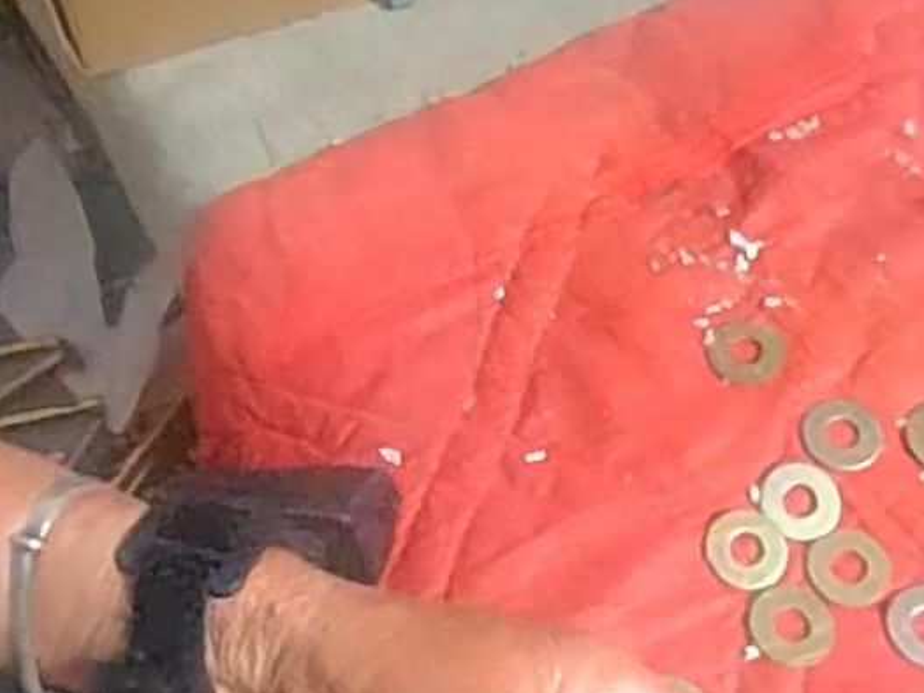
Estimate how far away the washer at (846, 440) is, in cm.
38.6
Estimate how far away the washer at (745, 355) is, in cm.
40.0
